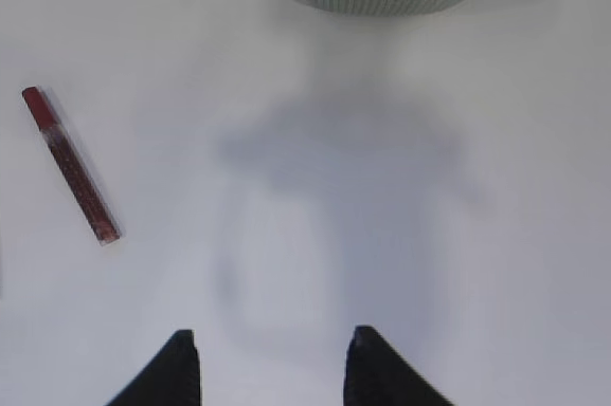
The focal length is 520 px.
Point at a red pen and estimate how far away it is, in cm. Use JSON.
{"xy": [72, 164], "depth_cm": 38.2}
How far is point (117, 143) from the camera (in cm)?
39.2
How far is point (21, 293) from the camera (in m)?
0.39
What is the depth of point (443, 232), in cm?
37.5
